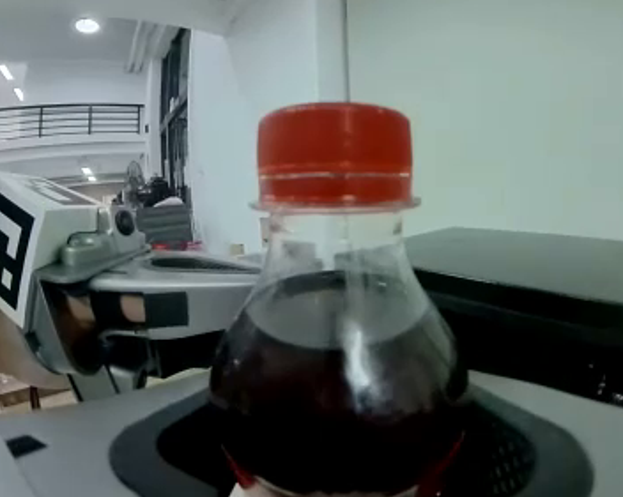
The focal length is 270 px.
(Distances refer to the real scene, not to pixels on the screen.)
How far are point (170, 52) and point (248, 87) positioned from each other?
4.502 m

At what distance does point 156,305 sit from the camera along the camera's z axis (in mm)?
150

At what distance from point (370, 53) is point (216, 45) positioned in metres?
1.647

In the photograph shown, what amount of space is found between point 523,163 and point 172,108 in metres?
4.857

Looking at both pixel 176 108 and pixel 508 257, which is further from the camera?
pixel 176 108

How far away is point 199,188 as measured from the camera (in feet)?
8.689

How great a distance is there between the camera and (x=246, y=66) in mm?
1652

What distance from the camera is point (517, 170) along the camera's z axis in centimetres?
76.7

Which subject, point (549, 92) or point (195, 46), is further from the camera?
point (195, 46)

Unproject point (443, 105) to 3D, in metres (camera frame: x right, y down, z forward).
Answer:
(0.523, -0.582, 0.923)

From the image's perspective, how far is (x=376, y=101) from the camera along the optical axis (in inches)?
45.41

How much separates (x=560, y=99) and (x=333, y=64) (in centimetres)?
103.9

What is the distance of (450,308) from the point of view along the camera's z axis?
0.204 meters

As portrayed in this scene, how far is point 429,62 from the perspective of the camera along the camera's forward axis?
916 millimetres

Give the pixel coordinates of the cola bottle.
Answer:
(338, 391)

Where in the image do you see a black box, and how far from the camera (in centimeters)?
(567, 278), 16.1 centimeters

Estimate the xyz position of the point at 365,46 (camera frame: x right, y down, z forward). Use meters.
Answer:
(0.250, -1.004, 1.121)

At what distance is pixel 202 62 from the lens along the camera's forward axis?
222.4 cm

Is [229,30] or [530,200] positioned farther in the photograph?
[229,30]
